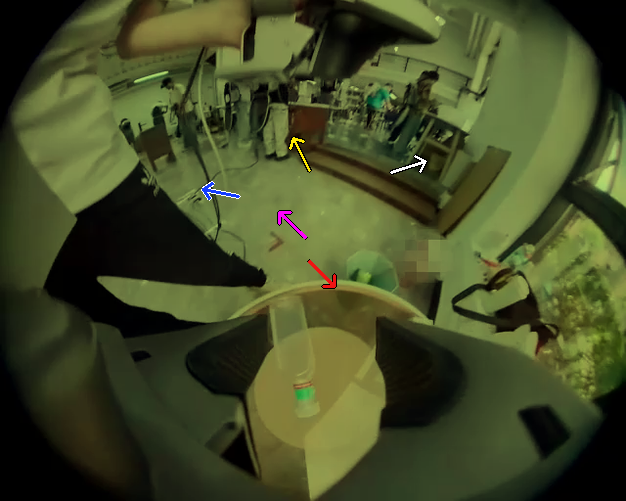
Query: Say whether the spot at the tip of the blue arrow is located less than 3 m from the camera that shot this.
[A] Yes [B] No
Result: A
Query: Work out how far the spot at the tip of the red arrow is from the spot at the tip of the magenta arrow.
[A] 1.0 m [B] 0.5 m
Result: A
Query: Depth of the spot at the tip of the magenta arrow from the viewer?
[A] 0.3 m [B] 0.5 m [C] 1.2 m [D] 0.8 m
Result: C
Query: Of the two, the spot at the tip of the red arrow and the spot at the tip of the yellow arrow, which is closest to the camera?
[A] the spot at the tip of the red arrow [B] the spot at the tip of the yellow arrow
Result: A
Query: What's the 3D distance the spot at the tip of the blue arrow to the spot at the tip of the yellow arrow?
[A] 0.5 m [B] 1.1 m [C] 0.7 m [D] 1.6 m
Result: D
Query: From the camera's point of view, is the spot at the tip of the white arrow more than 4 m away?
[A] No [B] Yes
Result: A
